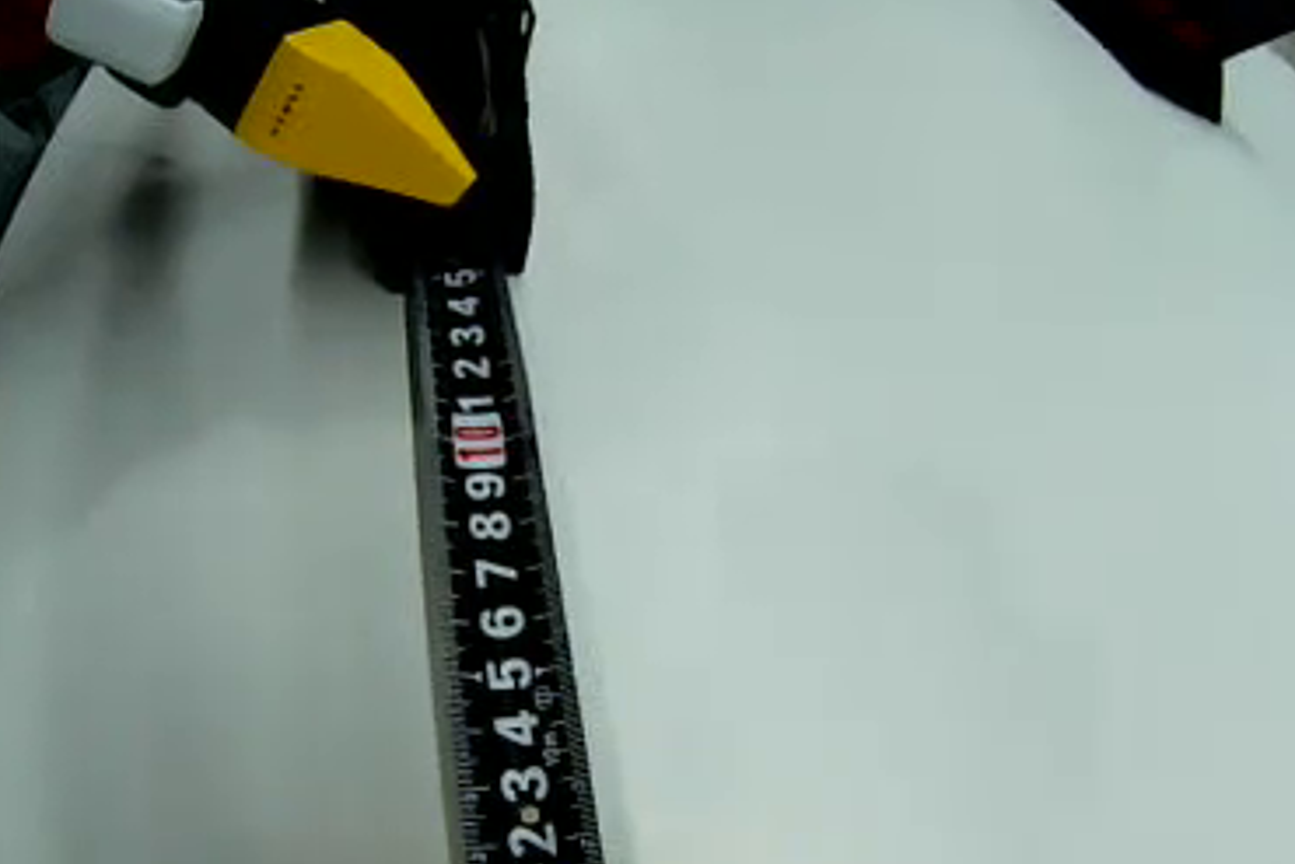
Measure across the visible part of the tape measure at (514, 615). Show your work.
Actual size ≈ 2.4 cm
Opposite edges: (430, 629), (562, 608)
Apparent size = sqrt((562 - 430)^2 + (629 - 608)^2) = 134 px
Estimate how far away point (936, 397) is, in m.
0.16
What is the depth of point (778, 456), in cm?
15.6
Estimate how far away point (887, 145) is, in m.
0.20
